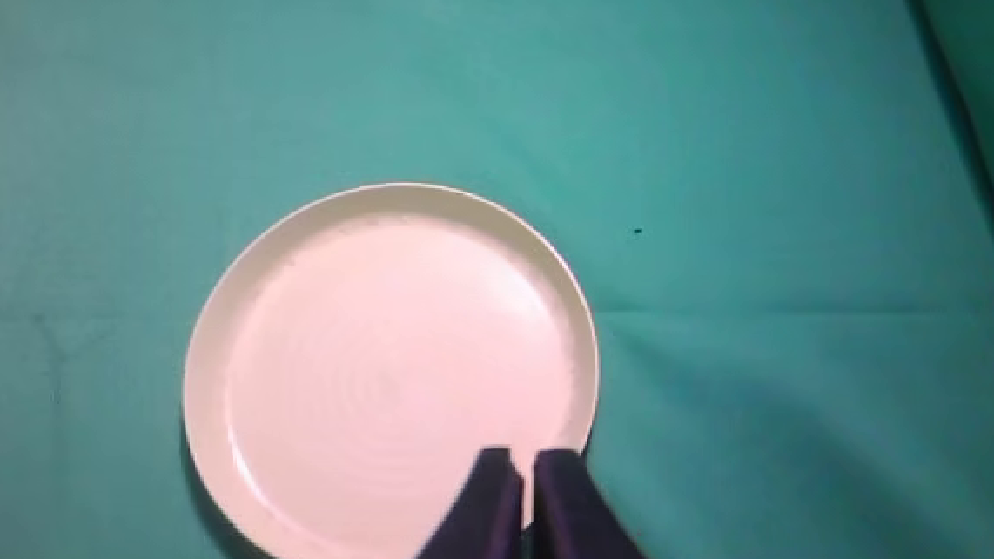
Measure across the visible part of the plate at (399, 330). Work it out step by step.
True size ≈ 18.9 cm
Edges: (195, 461), (583, 292)
Size in the image = √((583 − 195)² + (461 − 292)²) = 423 px
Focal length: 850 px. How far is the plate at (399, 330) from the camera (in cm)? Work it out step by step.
Depth = focal length × true size ÷ size in the image = 850 × 18.9 ÷ 423 = 38.0 cm
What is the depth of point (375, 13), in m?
0.503
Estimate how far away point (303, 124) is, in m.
0.473
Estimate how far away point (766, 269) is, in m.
0.431
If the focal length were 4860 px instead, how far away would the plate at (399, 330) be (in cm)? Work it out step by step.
Depth = focal length × true size ÷ size in the image = 4860 × 18.9 ÷ 423 = 217.1 cm
